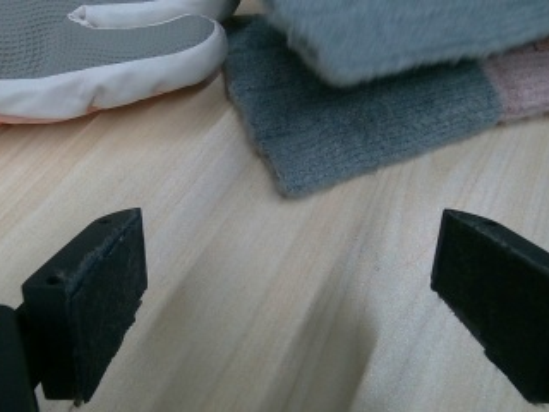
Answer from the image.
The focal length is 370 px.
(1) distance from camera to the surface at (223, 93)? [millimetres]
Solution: 155 mm
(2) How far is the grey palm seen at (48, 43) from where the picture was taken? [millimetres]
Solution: 122 mm
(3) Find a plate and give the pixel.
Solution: I'd need a view that shows the plate, and this one doesn't.
